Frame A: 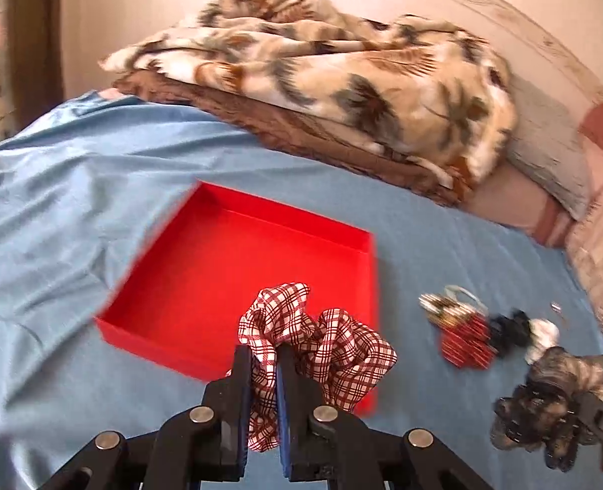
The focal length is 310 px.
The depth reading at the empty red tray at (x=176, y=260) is 31.6 cm.
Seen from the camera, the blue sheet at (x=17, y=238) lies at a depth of 26.4 cm.
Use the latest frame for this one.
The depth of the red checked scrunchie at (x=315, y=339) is 11.8 cm.
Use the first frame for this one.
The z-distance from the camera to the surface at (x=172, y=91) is 59.6 cm.
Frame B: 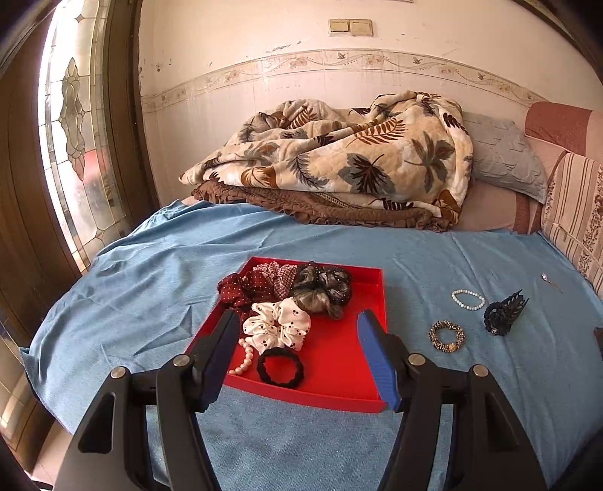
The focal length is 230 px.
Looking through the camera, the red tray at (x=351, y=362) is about 26.3 cm away.
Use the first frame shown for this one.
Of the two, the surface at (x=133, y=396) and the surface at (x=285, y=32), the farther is the surface at (x=285, y=32).
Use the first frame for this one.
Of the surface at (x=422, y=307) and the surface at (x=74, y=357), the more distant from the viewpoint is the surface at (x=422, y=307).
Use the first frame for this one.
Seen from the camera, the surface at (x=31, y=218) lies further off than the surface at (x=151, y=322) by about 4.3 cm.
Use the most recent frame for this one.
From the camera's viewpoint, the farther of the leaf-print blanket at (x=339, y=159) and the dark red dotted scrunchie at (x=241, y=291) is the leaf-print blanket.
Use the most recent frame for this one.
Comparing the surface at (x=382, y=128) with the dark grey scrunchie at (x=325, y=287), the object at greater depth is the surface at (x=382, y=128).
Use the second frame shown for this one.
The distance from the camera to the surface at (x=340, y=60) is 65.1 cm.
